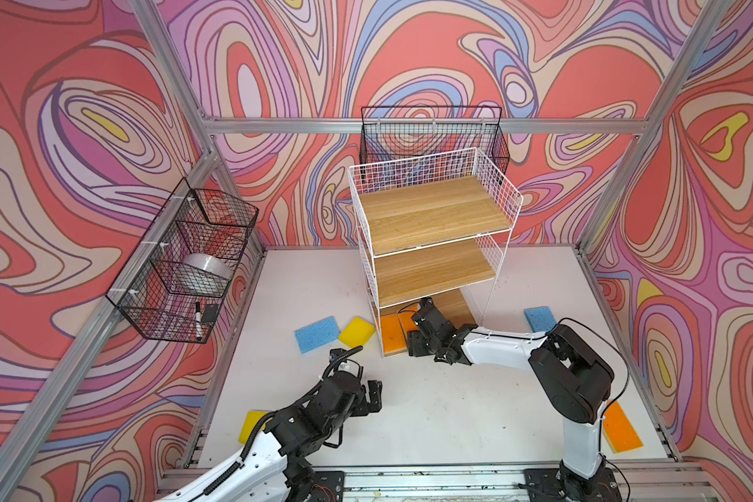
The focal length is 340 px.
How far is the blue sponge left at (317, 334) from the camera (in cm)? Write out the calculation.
Endpoints: (298, 343), (336, 326)
Physical size ≈ 11.6 cm
Size in pixels = √((336 - 298)² + (343 - 326)²) = 42 px
Distance = focal length × physical size / size in pixels = 340 × 11.6 / 42 = 93.9 cm
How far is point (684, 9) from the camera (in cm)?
76.0
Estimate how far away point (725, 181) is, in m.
0.721
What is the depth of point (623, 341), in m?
1.048
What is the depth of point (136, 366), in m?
0.700
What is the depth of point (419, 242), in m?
0.668
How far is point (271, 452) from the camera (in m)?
0.524
